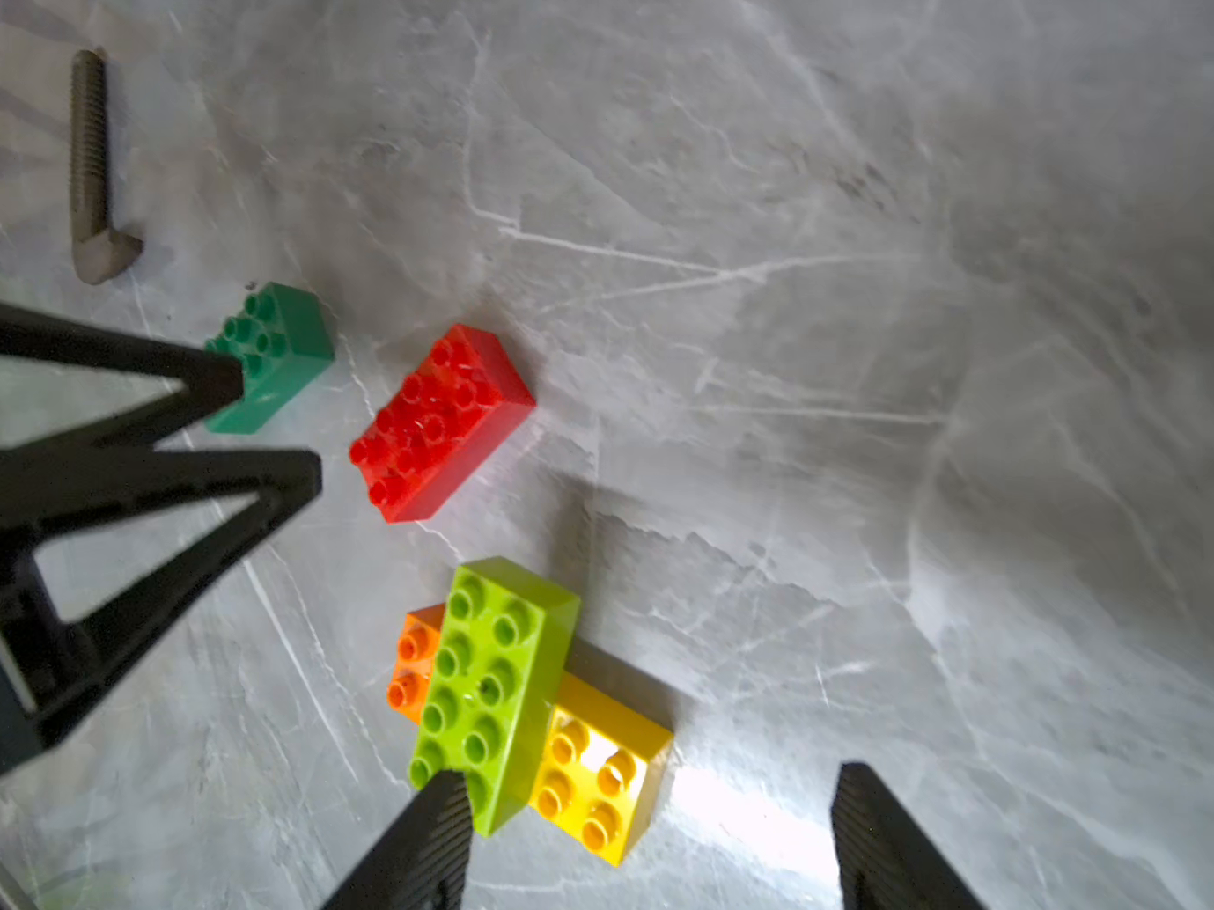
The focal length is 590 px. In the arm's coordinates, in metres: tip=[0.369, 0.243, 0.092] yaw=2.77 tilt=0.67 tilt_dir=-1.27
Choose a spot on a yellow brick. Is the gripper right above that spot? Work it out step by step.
Yellow brick: pixel (607, 748)
Spot straight below the gripper: (765, 670)
Gap right in the image ~ -0.040 m
Gap up in the image ~ -0.021 m
Image right, in the arm's axes = (cos(yaw), sin(yaw)) = (cos(2.77), sin(2.77)) = (-0.932, 0.363)
Image up, in the arm's axes = (-sin(yaw), cos(yaw)) = (-0.363, -0.932)
Move = gap right * image right + gap up * image up = -0.040 * (-0.932, 0.363) + (-0.021) * (-0.363, -0.932) = (0.045, 0.005) m
Goal = tip + move = (0.369, 0.243) + (0.045, 0.005) = (0.414, 0.248) m
Length of the move = sqrt(0.045**2 + 0.005**2) = 0.045 m
Lined up (within 0.02 m)? 0.045 >= 0.02, so no
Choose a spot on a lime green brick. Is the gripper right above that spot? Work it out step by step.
Lime green brick: pixel (507, 631)
Spot straight below the gripper: (765, 670)
Gap right in the image ~ -0.060 m
Gap up in the image ~ 0.011 m
Image right, in the arm's axes = (cos(yaw), sin(yaw)) = (cos(2.77), sin(2.77)) = (-0.932, 0.363)
Image up, in the arm's axes = (-sin(yaw), cos(yaw)) = (-0.363, -0.932)
Move = gap right * image right + gap up * image up = -0.060 * (-0.932, 0.363) + 0.011 * (-0.363, -0.932) = (0.052, -0.032) m
Goal = tip + move = (0.369, 0.243) + (0.052, -0.032) = (0.421, 0.211) m
Length of the move = sqrt(0.052**2 + (-0.032)**2) = 0.061 m
Lined up (within 0.02 m)? 0.061 >= 0.02, so no
